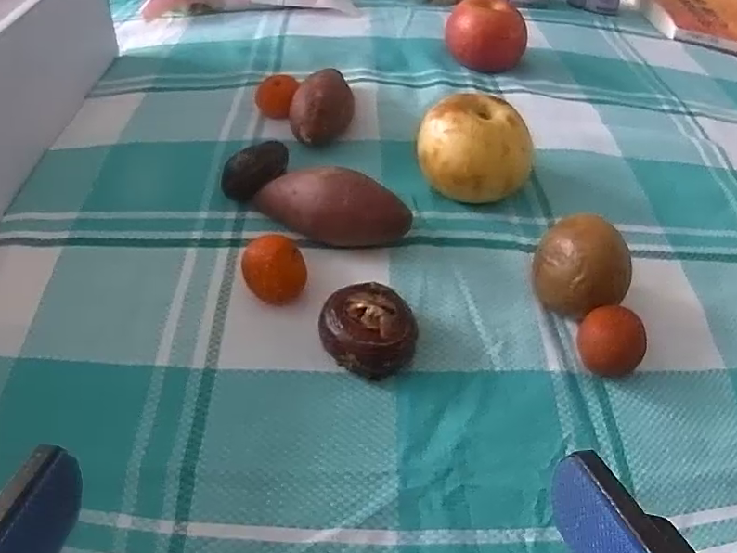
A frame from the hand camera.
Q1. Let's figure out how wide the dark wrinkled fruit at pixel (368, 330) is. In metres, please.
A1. Roughly 0.043m

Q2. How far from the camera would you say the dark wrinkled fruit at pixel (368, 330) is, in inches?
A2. Roughly 9.1in

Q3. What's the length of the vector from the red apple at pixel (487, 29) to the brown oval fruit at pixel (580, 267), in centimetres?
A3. Roughly 25.3cm

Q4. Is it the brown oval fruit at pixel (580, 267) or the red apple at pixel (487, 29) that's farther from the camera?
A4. The red apple

